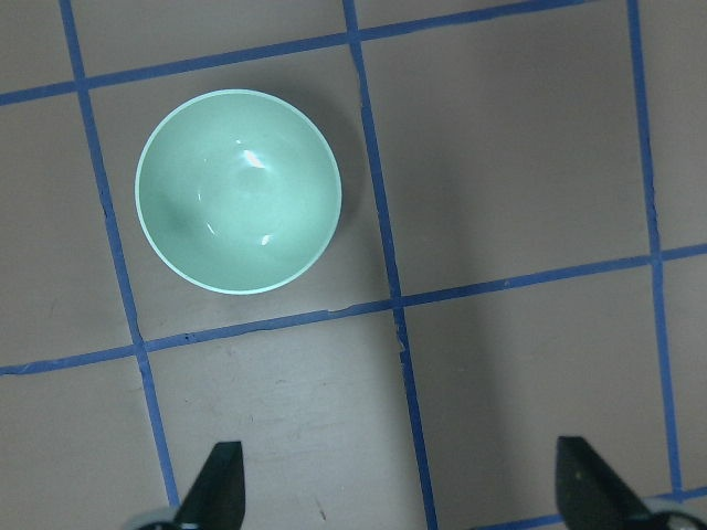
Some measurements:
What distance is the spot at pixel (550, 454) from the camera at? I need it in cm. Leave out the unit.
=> 50.1
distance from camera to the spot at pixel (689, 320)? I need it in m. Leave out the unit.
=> 0.484
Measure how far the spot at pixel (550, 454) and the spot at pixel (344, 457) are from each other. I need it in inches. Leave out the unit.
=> 7.9
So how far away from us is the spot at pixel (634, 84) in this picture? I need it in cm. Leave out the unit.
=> 44.3
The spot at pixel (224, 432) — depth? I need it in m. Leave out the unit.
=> 0.492
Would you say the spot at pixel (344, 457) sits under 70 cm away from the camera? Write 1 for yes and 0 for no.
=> 1
